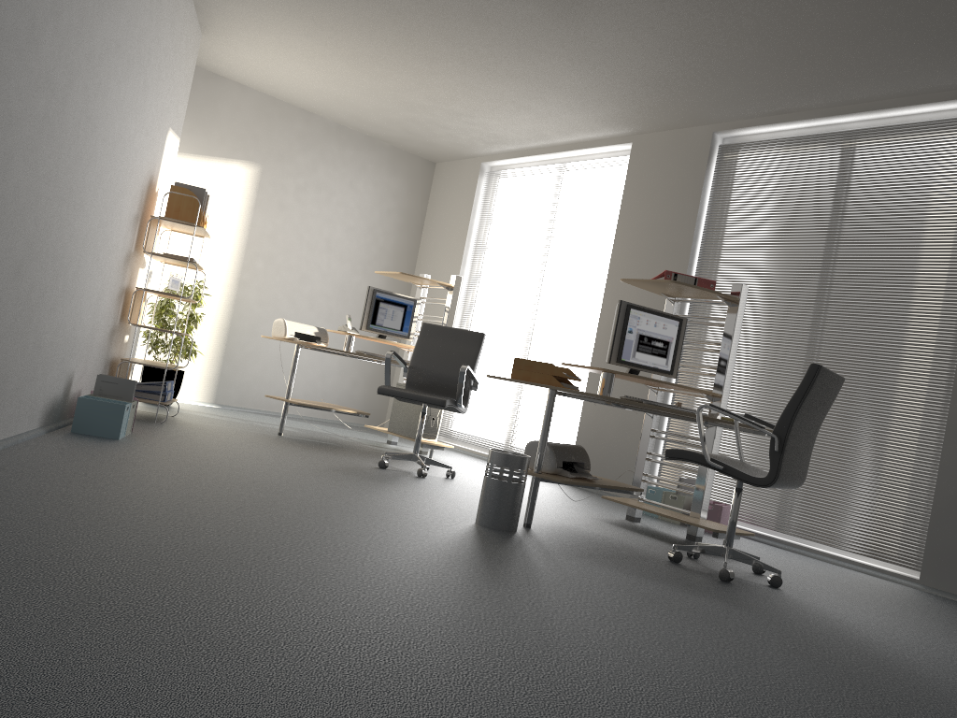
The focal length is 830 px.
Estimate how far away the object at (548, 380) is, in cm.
443.3
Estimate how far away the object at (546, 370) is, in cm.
443.5
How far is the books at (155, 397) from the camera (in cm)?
589.8
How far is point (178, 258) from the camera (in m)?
6.013
